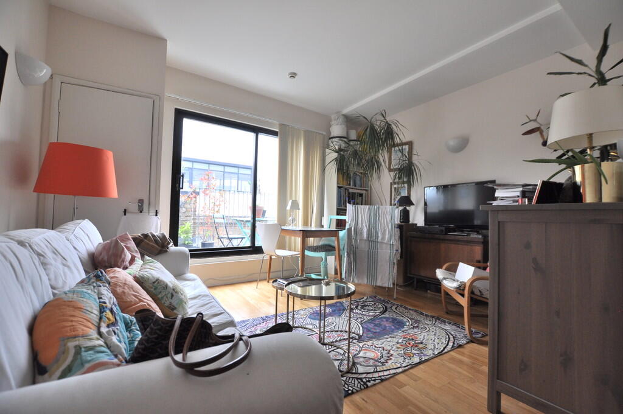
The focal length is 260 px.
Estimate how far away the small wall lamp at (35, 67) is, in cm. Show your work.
Endpoints: (15, 68), (50, 68)
Real size ≈ 22.7 cm
Size in pixels = 50 - 15 = 35 px
Depth = focal length · real size / size in pixels = 260 · 22.7 / 35 = 168.6 cm
